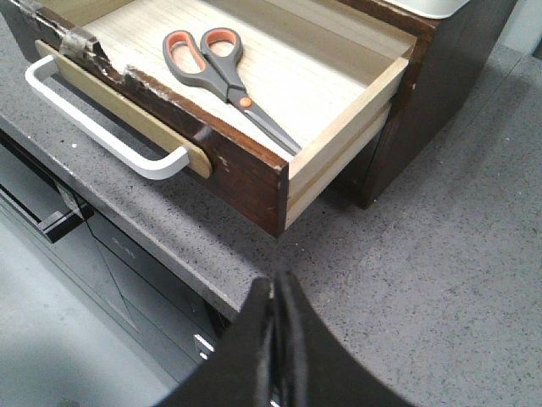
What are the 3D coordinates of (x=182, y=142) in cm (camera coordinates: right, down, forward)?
(-5.9, -3.5, 28.5)

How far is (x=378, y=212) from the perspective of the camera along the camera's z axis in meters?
0.44

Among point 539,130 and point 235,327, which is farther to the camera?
point 539,130

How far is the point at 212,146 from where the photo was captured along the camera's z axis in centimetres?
26.7

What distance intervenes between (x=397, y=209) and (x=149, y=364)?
2.965 feet

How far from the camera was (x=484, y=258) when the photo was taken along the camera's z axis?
41.8cm

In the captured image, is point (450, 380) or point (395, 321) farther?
point (395, 321)

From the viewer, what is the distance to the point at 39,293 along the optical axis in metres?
1.21

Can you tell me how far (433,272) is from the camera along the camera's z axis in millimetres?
403

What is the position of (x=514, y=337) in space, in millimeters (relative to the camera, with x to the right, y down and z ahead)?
(215, 125, 367)

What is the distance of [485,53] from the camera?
1.569 ft

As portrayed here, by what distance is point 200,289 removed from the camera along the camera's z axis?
1.322 ft

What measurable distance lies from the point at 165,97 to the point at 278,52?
173 mm

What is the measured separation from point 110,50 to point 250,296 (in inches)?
14.74

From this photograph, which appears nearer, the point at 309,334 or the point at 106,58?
the point at 309,334

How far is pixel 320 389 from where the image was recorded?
0.06m

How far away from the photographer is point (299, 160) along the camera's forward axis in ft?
0.86

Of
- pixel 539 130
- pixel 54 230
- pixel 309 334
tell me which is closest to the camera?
pixel 309 334

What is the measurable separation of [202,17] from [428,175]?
1.001 ft

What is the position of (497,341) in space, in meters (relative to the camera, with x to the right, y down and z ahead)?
(0.198, 0.128, 0.364)

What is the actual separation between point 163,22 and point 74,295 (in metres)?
1.02

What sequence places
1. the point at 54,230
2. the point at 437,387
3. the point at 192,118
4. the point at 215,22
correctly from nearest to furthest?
the point at 192,118, the point at 437,387, the point at 215,22, the point at 54,230

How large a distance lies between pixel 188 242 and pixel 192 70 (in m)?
0.16
